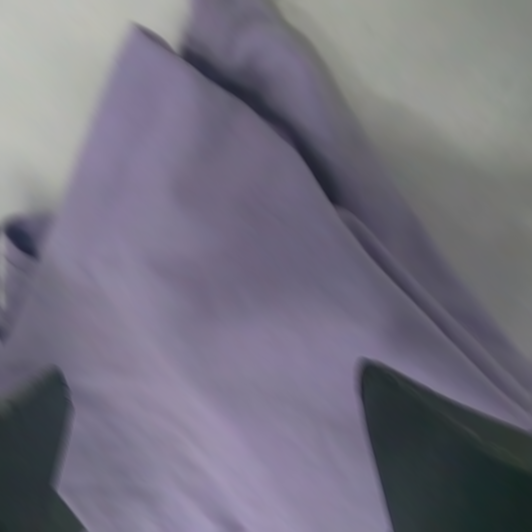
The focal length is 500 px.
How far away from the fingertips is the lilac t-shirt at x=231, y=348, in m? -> 0.075 m
